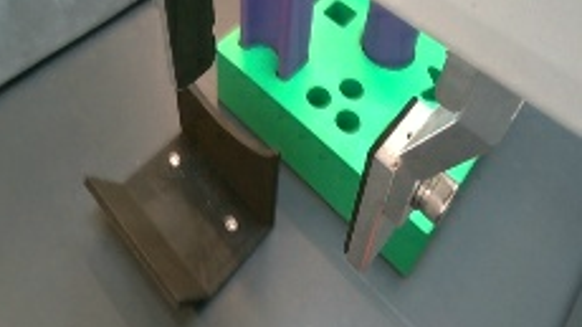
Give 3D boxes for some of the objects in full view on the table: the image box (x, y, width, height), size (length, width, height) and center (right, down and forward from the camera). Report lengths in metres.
black metal bracket: [86, 86, 192, 218], [0.116, 0.106, 0.061], [-0.090, 0.031, 0.315] m

